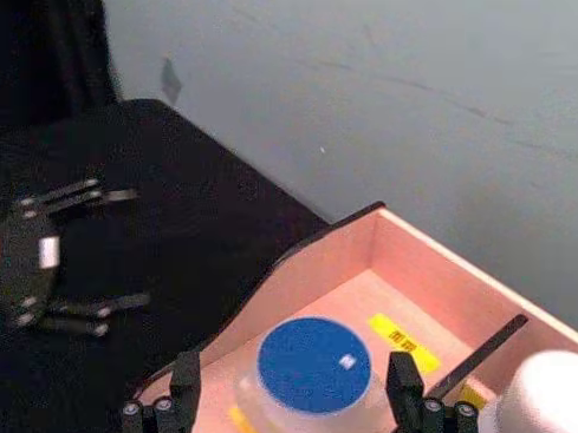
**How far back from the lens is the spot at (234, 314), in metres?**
0.269 metres

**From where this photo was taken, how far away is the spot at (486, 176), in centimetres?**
34.4 centimetres

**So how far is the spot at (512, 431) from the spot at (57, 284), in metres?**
0.246 metres

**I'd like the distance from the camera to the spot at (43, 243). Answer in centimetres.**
27.8 centimetres

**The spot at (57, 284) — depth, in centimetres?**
27.4 centimetres

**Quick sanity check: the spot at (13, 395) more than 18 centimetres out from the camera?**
yes

